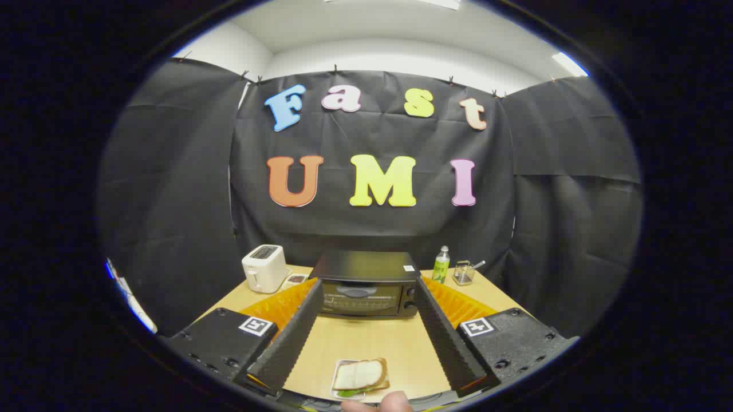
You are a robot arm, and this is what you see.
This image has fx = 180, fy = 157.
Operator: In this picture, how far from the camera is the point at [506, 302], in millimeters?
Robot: That's 455mm.
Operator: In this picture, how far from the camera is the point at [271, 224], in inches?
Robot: The camera is 33.8in from the point at [271, 224].
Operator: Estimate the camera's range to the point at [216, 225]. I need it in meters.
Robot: About 0.687m from the camera.
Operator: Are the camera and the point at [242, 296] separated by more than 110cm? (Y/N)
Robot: N
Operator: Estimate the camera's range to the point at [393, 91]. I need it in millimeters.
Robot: 871mm.
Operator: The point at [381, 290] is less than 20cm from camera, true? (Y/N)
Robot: N
